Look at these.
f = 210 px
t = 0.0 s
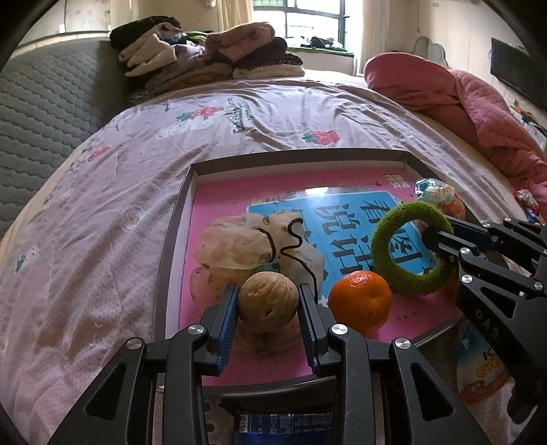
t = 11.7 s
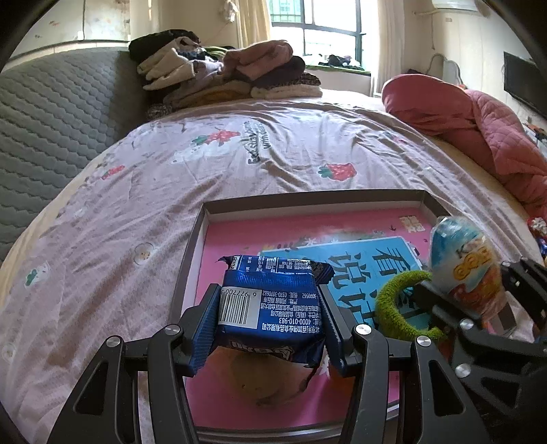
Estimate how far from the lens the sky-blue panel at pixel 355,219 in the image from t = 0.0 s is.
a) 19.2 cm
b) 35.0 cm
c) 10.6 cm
a
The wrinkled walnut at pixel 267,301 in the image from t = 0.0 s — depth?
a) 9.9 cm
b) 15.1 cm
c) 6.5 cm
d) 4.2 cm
a
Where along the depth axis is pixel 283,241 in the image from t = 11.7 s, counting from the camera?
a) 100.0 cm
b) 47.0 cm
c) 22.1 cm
c
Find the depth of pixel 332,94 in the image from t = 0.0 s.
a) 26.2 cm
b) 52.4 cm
b
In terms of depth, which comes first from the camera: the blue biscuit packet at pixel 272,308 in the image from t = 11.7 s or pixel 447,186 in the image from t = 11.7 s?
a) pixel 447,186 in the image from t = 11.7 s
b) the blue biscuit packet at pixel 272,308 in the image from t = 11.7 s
b
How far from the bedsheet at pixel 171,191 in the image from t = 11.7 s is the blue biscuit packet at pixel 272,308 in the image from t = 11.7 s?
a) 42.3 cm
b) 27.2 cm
b
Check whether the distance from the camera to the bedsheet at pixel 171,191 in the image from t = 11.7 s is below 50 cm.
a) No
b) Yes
b
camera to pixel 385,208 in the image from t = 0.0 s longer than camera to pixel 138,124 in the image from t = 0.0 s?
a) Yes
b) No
b
